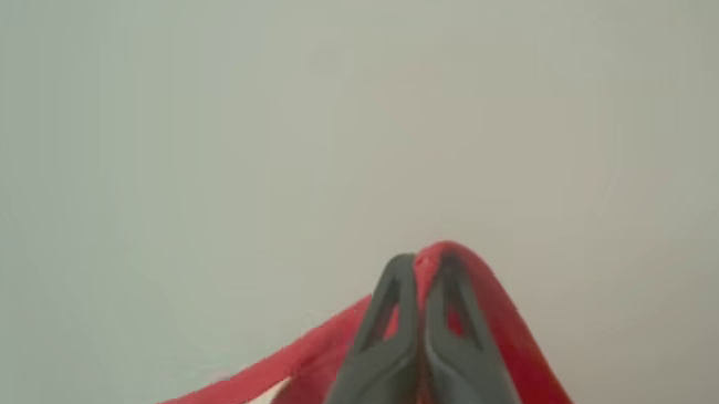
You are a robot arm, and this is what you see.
Input: Using depth, how far is pixel x=587, y=82 from pixel x=622, y=230? Use centimetres. No need to be exact.
Output: 10 cm
Input: Depth reading at pixel x=613, y=12? Use centimetres. No need to be exact.
Output: 33 cm
Input: Estimate the camera's range to pixel x=415, y=227. Use centimetres. No need to be exact.
Output: 43 cm
